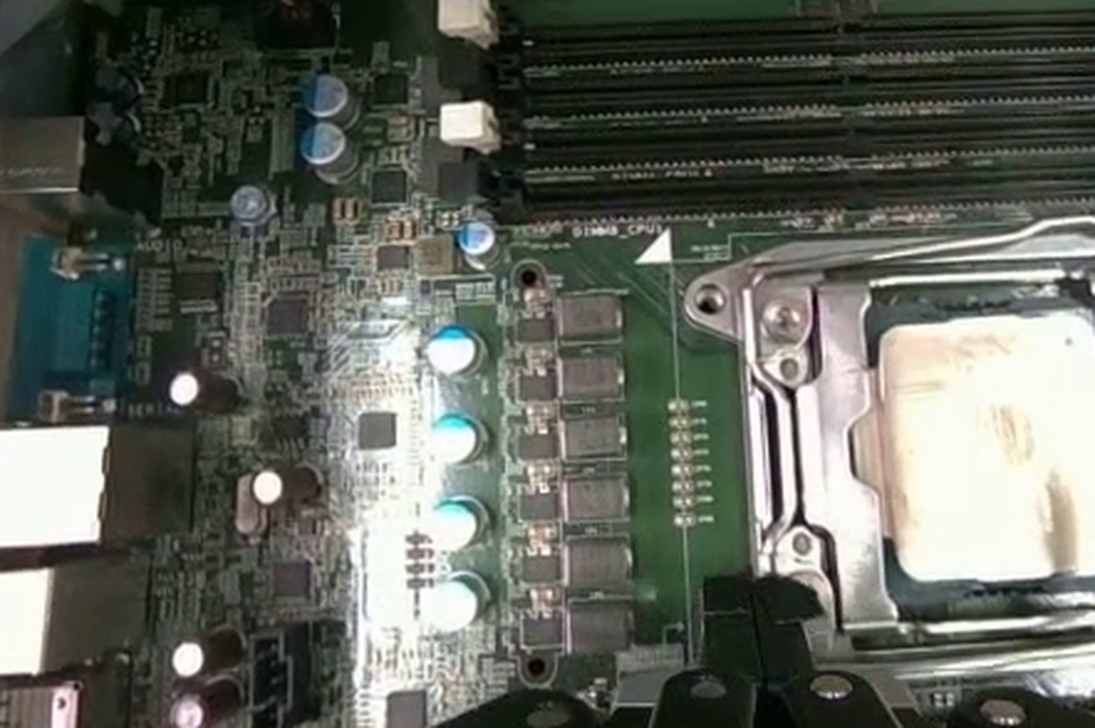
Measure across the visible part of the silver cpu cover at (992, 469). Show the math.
True span ≈ 7.3 cm
Endpoints: (971, 241), (1011, 670)
Span in the image = √((1011 - 971)² + (670 - 241)²) = 431 px
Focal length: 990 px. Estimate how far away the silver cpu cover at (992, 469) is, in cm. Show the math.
Distance from the camera = focal length · true span / span in the image = 990 · 7.3 / 431 = 16.8 cm
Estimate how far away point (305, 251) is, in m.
0.177
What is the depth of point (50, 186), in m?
0.152
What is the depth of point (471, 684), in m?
0.162
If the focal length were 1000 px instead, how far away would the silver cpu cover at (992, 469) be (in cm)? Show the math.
Distance from the camera = focal length · true span / span in the image = 1000 · 7.3 / 431 = 16.9 cm
